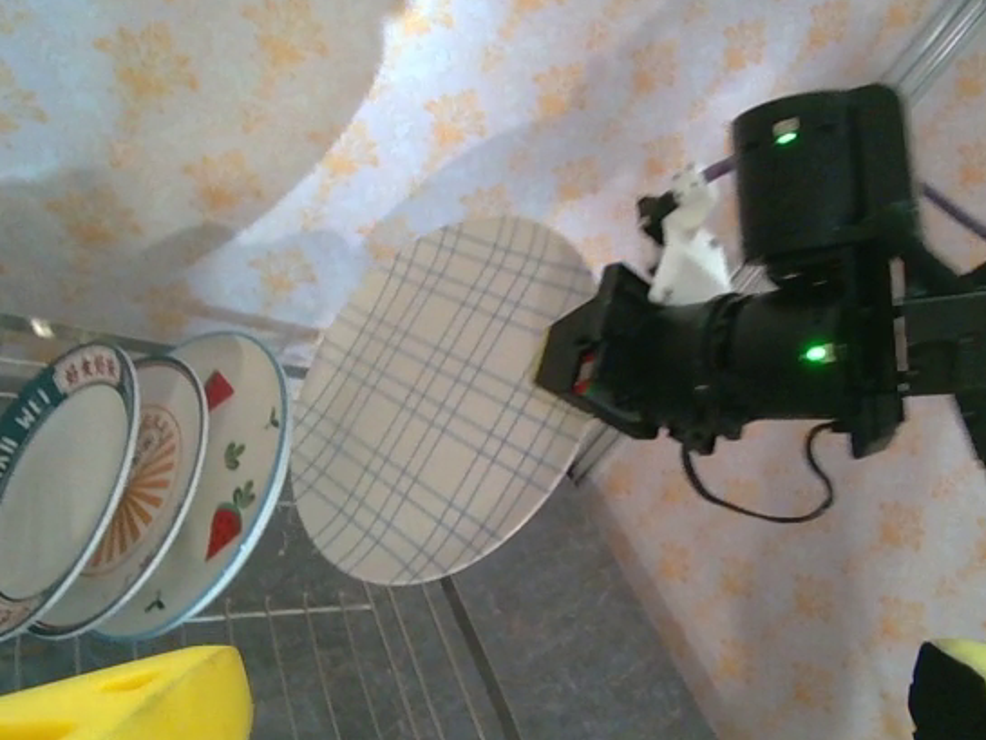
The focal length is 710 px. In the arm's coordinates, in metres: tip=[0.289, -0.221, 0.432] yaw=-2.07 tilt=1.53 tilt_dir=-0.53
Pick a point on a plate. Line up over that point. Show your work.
Plate: at (246, 458)
Going straight down, the gripper lands: below the image
Error right in the image ≈ -0.075 m
Error up in the image ≈ 0.307 m
Image right, in the arm's axes = (cos(yaw), sin(yaw)) = (cos(-2.07), sin(-2.07)) = (-0.479, -0.878)
Image up, in the arm's axes = (-sin(yaw), cos(yaw)) = (0.878, -0.479)
Move = error right * image right + error up * image up = -0.075 * (-0.479, -0.878) + 0.307 * (0.878, -0.479) = (0.305, -0.081) m
New position = tip + move = (0.289, -0.221) + (0.305, -0.081) = (0.594, -0.302) m
Length of the move = sqrt(0.305^2 + (-0.081)^2) = 0.316 m
Lined up to begin with (within 0.02 m)? 0.316 >= 0.02, so no
